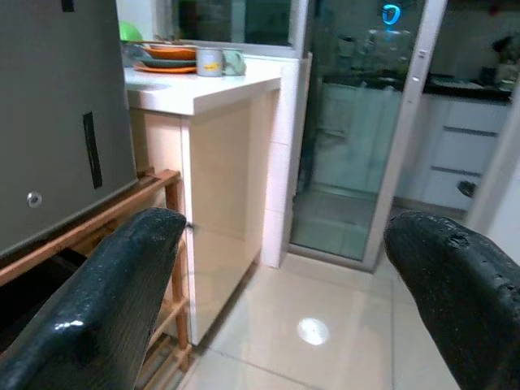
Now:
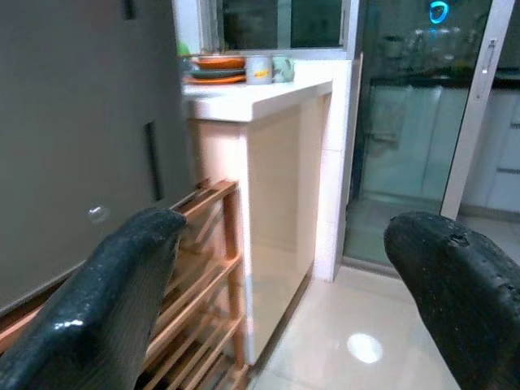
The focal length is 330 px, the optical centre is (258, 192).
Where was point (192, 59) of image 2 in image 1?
[143, 46]
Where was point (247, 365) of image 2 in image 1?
[191, 345]
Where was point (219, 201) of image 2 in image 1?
[163, 190]
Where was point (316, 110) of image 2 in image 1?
[264, 104]
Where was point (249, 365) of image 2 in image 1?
[192, 345]
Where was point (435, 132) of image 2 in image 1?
[374, 131]
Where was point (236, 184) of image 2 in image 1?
[179, 173]
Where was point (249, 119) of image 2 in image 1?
[191, 112]
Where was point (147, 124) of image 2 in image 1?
[86, 114]
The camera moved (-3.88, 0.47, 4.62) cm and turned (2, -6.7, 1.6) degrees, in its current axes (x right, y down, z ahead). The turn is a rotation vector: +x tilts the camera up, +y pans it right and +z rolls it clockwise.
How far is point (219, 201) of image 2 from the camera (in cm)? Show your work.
In image 1: (163, 190)
Lens distortion: small
With the camera's turn undone = (163, 190) rotated by (-2, 6.7, -1.6) degrees = (204, 203)
Parallax in x = 204 - 219 = -15 px
Pixels from centre = 204 - 258 = -54 px
Depth = (focal length · move right - pixels from centre · move ahead) / parallax = (330 · (-3.88) - (-54) · 4.62) / (-15) = (-1280.4 - (-249.48)) / (-15) = -1030.92 / (-15) = 68.7 cm
